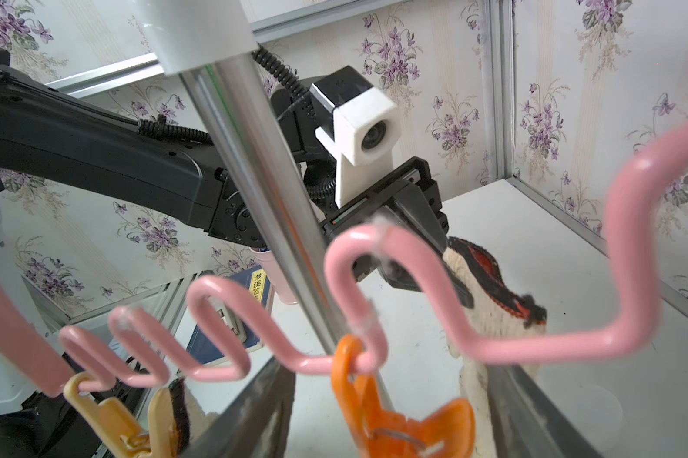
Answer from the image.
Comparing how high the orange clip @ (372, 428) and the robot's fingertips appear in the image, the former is lower.
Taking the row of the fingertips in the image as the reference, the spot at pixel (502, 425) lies below it.
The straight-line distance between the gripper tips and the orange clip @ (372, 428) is 17 millimeters.
